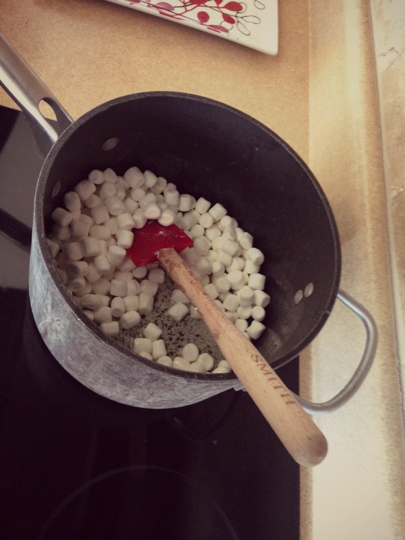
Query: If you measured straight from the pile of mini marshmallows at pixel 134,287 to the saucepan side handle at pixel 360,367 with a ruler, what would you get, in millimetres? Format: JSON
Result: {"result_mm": 181}
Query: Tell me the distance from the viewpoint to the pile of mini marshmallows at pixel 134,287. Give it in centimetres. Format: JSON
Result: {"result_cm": 50.4}
